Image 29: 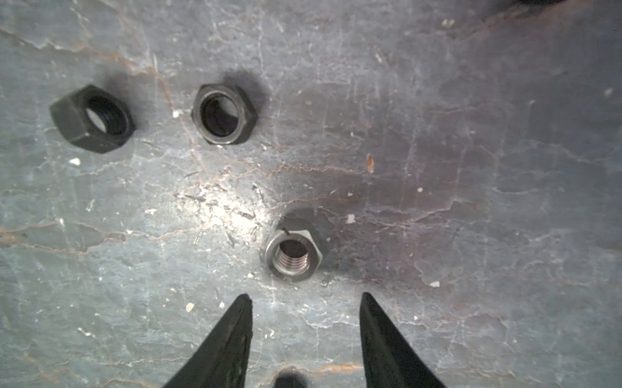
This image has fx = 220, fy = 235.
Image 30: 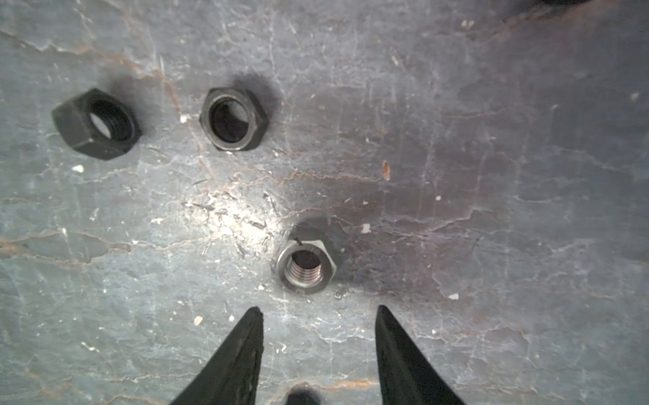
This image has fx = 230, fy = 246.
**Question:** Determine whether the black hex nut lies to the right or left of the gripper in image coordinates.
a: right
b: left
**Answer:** b

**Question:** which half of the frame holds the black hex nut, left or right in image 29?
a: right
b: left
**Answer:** b

